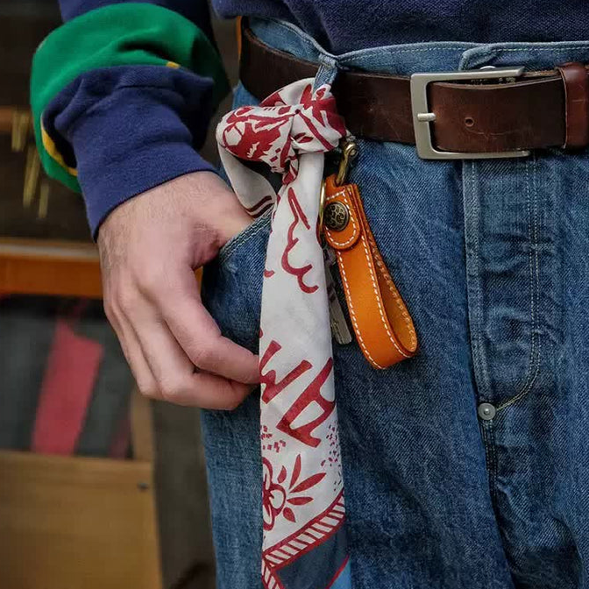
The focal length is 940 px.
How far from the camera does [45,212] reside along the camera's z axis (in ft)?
5.38

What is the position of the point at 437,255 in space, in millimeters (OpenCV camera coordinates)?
(102, -28, 671)

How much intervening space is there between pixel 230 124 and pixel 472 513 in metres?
0.35

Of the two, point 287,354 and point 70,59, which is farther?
point 70,59

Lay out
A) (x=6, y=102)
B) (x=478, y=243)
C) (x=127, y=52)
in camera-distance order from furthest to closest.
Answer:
1. (x=6, y=102)
2. (x=127, y=52)
3. (x=478, y=243)

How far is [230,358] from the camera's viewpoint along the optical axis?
0.73 meters

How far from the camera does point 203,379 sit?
750mm

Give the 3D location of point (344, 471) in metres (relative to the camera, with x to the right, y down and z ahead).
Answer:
(0.04, 0.14, 0.77)

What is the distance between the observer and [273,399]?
71 cm

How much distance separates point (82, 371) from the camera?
1.69m

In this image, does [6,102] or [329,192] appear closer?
[329,192]

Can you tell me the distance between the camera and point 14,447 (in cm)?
174

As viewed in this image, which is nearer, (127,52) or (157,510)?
(127,52)

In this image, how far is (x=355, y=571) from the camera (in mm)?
789

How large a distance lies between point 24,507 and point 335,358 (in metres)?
1.16

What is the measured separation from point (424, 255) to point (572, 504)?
0.20 metres

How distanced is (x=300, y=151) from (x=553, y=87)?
186 millimetres

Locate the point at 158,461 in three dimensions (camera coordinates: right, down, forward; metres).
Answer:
(-0.24, 0.30, 1.69)

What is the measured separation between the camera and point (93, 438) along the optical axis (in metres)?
1.69

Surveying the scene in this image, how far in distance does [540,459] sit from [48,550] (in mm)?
1275

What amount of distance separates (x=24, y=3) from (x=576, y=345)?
48.6 inches

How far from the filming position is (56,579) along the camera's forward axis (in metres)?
1.74

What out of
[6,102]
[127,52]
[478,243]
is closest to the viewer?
[478,243]
